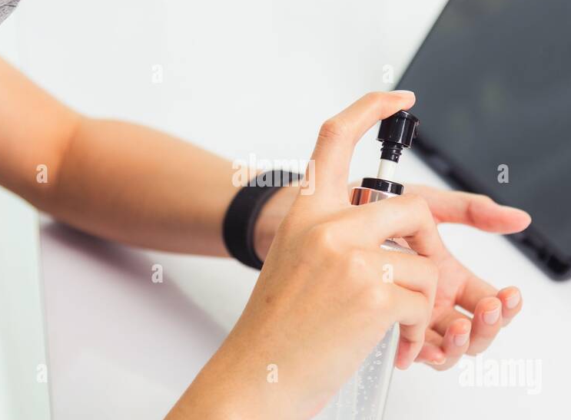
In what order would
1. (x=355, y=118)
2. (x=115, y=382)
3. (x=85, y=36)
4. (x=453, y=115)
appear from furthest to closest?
(x=85, y=36), (x=453, y=115), (x=115, y=382), (x=355, y=118)

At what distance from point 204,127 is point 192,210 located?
134mm

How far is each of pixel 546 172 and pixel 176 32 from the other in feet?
1.29

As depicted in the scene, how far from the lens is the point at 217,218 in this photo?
2.53ft

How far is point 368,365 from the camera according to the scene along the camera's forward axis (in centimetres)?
58

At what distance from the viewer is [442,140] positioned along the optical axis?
0.83 meters

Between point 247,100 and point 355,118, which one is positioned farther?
point 247,100

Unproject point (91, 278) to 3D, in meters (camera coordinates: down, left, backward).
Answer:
(0.05, 0.15, -0.78)

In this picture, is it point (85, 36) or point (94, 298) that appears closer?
point (94, 298)

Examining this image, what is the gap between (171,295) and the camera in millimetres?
764

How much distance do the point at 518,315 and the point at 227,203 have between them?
0.76ft

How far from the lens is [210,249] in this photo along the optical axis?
778 mm

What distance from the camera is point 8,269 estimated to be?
100cm

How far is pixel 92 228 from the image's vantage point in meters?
0.81

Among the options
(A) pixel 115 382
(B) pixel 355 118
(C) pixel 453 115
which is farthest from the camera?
(C) pixel 453 115

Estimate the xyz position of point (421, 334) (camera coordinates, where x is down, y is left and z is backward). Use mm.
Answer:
(70, -76, -569)

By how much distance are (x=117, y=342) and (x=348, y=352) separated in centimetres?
25

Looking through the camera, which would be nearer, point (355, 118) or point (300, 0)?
point (355, 118)

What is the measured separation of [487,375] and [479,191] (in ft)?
0.54

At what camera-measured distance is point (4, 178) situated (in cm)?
87

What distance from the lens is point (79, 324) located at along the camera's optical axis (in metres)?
0.73

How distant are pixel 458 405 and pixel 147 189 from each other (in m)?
0.30

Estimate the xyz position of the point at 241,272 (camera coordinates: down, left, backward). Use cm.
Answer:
(5, 3, -79)
